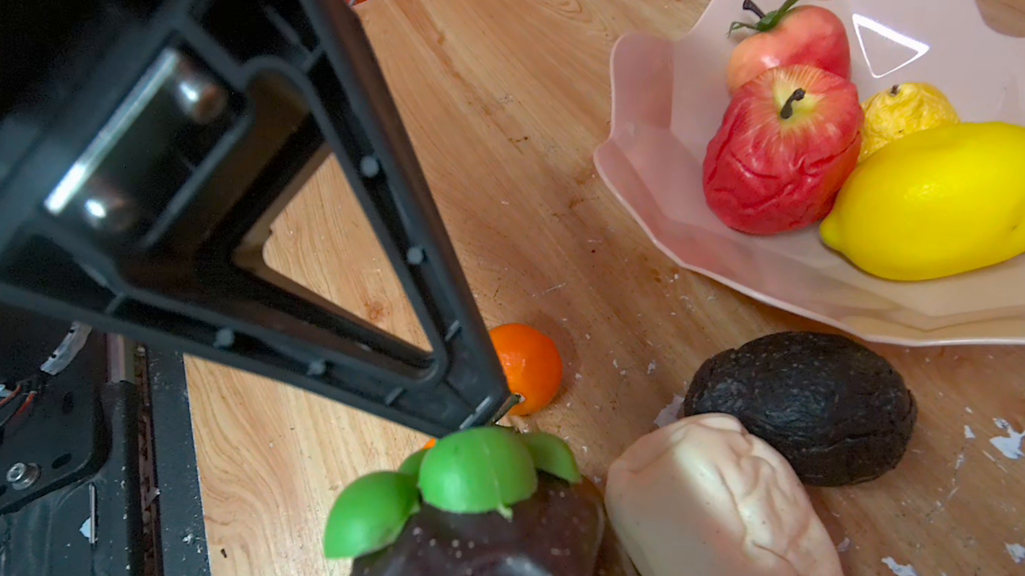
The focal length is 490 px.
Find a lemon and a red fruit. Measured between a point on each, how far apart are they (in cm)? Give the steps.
Lemon: at (961, 193), depth ≈ 20.1 cm
Red fruit: at (787, 142), depth ≈ 22.5 cm
Difference in the image plane ≈ 6.5 cm
Depth difference = 22.5 − 20.1 = 2.4 cm
Straight-line distance = √(difference in the image plane² + depth difference²) = √(6.5² + 2.4²) = 6.9 cm
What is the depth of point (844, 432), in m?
0.176
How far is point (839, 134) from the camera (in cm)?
22.1
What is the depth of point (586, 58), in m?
0.395
